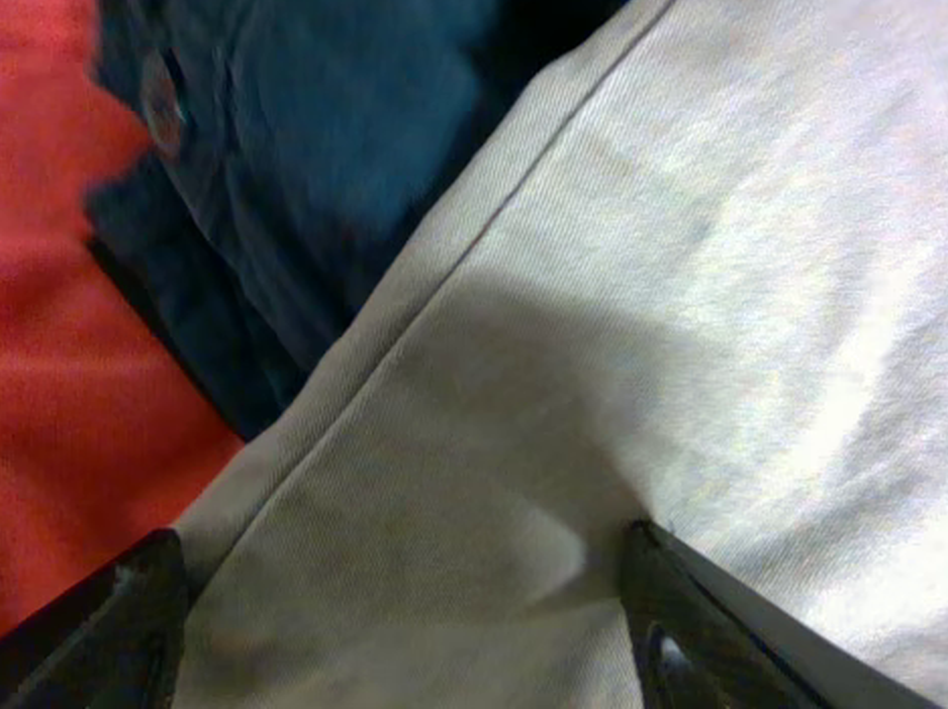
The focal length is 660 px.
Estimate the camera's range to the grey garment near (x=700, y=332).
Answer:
3.7 in
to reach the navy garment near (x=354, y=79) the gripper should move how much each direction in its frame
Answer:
left 0.3 in; up 2.6 in; forward 1.2 in
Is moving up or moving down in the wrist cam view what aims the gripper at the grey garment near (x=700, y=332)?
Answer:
up
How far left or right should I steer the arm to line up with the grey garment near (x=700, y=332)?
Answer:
right 1.7 in
